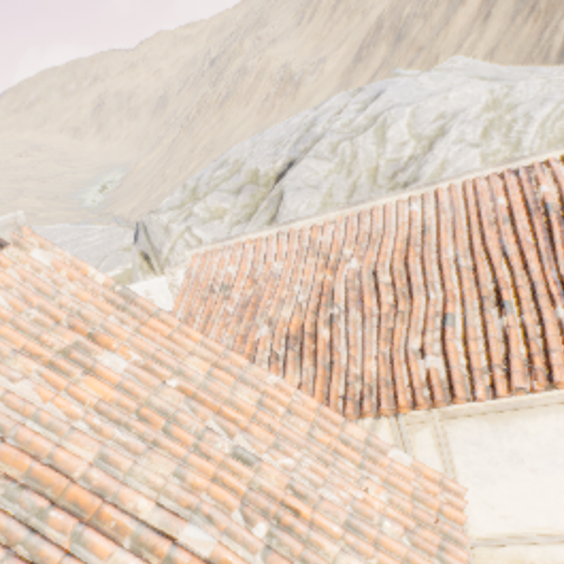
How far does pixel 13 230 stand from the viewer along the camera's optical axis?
5.49 m

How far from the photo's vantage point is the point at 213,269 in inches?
421

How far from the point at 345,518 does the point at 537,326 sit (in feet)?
12.3

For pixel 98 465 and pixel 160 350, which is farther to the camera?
pixel 160 350

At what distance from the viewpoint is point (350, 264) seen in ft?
30.6

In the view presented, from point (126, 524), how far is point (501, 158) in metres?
17.9

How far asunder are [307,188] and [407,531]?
15.6 meters

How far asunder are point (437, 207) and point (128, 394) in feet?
20.9

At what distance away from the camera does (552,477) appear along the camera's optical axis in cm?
781

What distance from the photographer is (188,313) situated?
9915mm

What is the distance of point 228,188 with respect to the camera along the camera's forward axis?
2171 cm

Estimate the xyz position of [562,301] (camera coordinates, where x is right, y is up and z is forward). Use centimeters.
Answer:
(289, -24, 738)

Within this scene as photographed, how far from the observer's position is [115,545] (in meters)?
3.26

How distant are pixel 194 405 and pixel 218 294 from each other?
544cm

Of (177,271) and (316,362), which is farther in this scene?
(177,271)

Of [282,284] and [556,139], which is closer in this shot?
[282,284]

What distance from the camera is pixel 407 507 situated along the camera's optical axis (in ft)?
16.0

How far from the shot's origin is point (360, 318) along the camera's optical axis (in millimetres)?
8387

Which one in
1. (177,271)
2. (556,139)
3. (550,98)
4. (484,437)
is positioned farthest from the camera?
(550,98)

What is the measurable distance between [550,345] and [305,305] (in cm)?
320

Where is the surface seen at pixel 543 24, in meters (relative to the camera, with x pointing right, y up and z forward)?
(15.13, 14.84, 43.09)

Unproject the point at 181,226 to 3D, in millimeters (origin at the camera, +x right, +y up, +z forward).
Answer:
(-3060, 1567, 20389)

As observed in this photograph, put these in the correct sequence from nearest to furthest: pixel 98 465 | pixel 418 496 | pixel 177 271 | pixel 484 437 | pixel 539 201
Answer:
pixel 98 465 → pixel 418 496 → pixel 484 437 → pixel 539 201 → pixel 177 271
